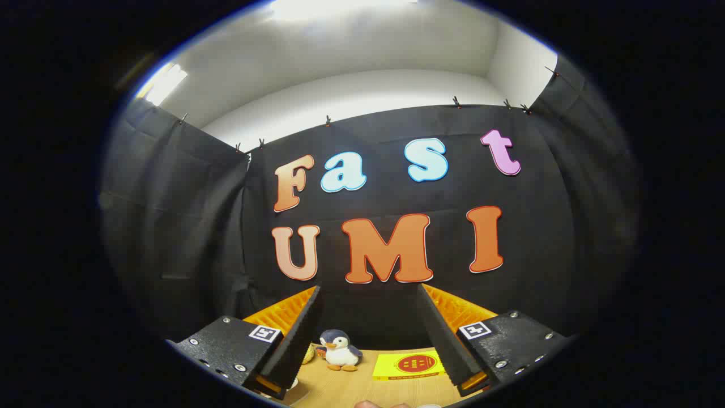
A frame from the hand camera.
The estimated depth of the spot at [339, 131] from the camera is 89.3 centimeters.
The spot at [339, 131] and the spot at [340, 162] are 22.4 centimeters apart.
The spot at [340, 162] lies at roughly 85.2 centimeters from the camera.
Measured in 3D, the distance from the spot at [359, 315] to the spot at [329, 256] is 33.1 centimeters.
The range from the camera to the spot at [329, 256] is 77.2 centimeters.
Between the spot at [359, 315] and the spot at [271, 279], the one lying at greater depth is the spot at [271, 279].
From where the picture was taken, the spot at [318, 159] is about 89.0 centimeters away.
